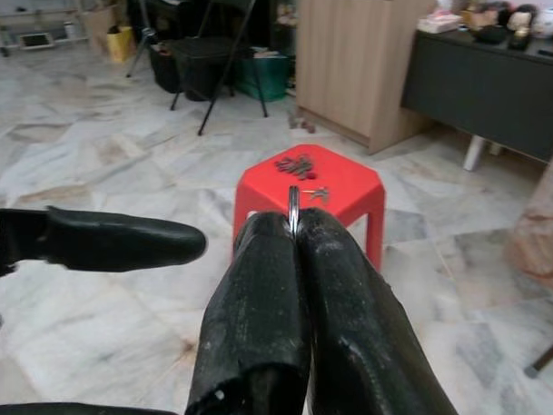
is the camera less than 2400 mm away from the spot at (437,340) Yes
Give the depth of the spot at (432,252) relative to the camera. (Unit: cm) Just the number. 126.2
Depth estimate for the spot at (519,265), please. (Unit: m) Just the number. 0.880
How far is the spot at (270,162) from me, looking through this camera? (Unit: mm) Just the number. 898
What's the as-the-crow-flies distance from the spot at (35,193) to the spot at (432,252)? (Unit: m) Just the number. 1.586
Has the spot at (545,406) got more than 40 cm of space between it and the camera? Yes
